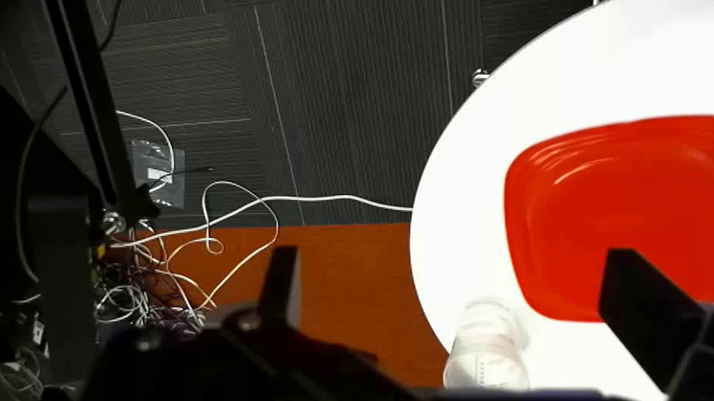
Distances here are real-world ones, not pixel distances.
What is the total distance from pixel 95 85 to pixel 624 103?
47.4cm

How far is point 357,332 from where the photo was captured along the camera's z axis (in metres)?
1.784

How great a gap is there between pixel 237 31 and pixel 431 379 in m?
1.214

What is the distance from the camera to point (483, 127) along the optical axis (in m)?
0.585

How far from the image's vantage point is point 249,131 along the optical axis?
154.1 cm

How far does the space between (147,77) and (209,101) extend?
18.7 cm

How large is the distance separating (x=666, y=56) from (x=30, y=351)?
2.548 meters

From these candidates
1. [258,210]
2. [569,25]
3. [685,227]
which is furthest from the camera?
[258,210]

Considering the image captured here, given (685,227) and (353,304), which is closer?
(685,227)

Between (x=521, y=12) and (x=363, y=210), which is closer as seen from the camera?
(x=521, y=12)

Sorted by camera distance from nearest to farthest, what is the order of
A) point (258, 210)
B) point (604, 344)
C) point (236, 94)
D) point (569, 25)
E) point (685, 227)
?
1. point (569, 25)
2. point (685, 227)
3. point (604, 344)
4. point (236, 94)
5. point (258, 210)

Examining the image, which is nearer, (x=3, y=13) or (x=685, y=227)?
(x=685, y=227)

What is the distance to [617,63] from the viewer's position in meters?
0.531

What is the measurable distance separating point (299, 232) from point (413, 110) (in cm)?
51.9

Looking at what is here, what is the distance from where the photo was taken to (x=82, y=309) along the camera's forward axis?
1.279 feet

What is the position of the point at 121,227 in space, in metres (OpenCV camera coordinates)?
(-0.203, 0.023, 0.477)

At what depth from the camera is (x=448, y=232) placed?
25.60 inches

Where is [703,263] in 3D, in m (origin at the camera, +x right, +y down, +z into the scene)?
(0.366, 0.067, 0.603)

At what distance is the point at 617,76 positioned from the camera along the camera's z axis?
1.763ft

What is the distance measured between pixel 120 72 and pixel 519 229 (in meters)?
1.304

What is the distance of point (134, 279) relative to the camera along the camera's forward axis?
1915 mm

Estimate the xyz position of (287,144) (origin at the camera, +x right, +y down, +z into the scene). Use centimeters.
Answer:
(-19.1, -15.3, 153.2)

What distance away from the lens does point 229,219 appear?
67.12 inches
